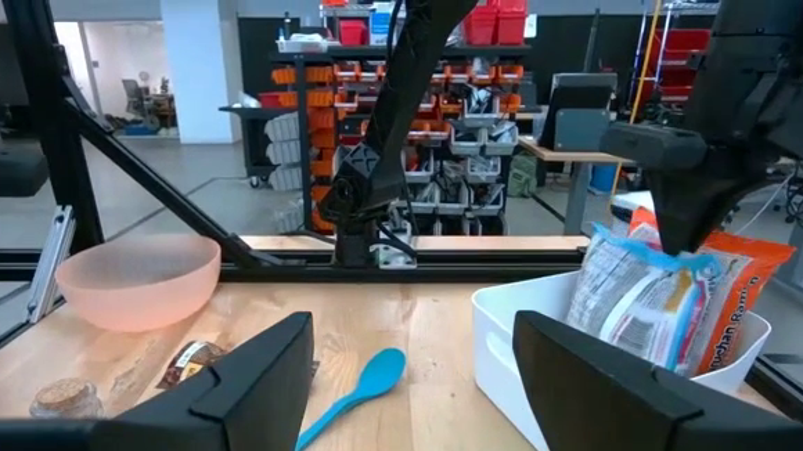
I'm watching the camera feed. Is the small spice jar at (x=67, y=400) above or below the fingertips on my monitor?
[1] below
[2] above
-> 1
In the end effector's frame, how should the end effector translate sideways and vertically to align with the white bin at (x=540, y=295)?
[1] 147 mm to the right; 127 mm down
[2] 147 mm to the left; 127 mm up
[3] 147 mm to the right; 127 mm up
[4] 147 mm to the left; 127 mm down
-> 1
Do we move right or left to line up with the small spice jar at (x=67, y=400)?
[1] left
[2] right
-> 1
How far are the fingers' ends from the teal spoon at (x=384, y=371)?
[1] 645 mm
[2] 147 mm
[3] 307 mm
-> 3
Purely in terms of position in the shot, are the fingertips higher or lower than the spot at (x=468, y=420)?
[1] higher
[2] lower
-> 1
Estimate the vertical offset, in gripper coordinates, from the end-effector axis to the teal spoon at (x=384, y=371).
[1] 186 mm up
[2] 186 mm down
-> 2
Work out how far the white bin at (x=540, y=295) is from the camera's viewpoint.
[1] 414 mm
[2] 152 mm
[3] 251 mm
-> 1
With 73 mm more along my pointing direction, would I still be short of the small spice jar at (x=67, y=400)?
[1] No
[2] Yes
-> 2
